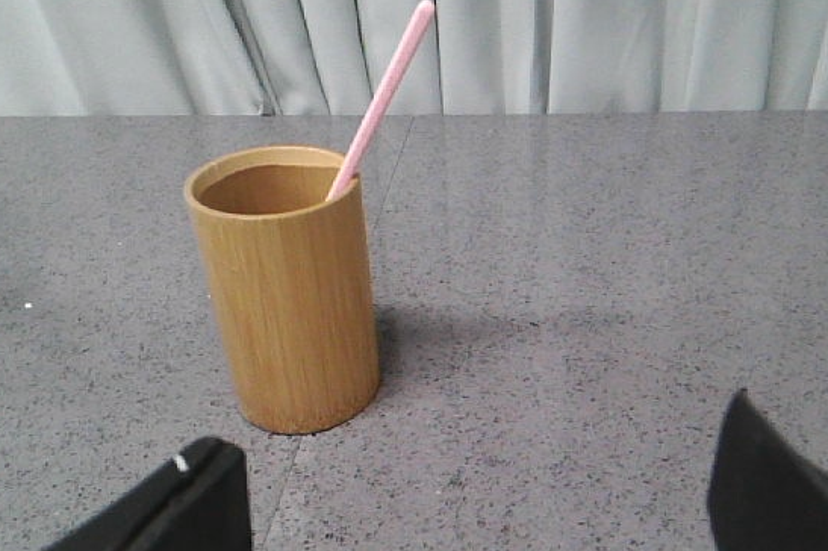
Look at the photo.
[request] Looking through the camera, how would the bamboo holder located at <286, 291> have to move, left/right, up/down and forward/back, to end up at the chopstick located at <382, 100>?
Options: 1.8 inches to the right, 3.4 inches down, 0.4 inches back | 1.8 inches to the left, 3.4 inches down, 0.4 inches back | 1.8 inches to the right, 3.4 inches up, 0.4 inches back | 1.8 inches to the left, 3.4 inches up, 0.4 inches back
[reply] 1.8 inches to the right, 3.4 inches up, 0.4 inches back
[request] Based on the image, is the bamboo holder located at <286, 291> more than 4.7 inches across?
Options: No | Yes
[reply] No
